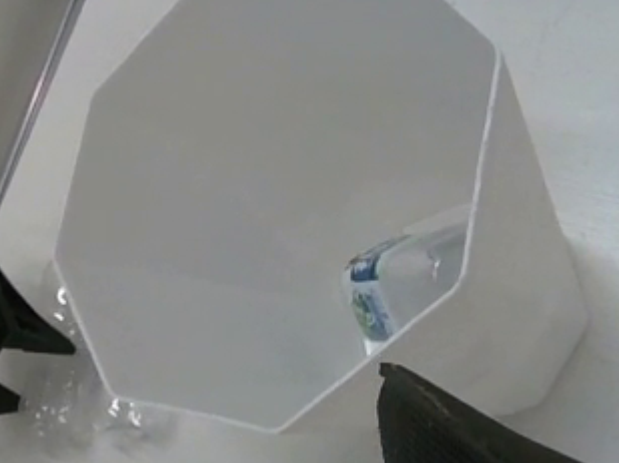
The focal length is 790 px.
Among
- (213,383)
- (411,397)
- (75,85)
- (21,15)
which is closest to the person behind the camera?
(411,397)

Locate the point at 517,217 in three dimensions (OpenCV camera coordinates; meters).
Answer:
(0.081, -0.005, 0.331)

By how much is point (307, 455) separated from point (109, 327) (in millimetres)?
279

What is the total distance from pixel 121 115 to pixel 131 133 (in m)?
0.011

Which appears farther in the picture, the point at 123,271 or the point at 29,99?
the point at 29,99

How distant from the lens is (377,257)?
49.8 centimetres

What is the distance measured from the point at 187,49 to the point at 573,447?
1.114 ft

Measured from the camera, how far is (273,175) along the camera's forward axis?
48.3cm

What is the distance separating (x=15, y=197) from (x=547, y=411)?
24.02 inches

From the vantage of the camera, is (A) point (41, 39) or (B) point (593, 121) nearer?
(B) point (593, 121)

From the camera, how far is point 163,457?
0.657m

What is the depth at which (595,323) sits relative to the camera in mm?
529

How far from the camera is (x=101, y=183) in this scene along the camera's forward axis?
39.5cm

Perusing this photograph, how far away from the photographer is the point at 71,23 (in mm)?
924

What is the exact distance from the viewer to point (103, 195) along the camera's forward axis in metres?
0.396

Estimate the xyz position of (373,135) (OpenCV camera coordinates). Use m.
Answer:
(0.035, -0.054, 0.466)

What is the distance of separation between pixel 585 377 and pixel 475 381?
14.5 cm

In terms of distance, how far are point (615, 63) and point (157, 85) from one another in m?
0.330

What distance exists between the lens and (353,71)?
413mm

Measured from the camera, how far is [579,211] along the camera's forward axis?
21.91 inches

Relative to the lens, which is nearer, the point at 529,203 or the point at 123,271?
the point at 529,203

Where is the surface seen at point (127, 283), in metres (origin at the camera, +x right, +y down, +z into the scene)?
(-0.094, 0.027, 0.397)

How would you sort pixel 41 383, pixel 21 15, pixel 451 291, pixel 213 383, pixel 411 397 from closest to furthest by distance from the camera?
pixel 411 397, pixel 451 291, pixel 213 383, pixel 41 383, pixel 21 15
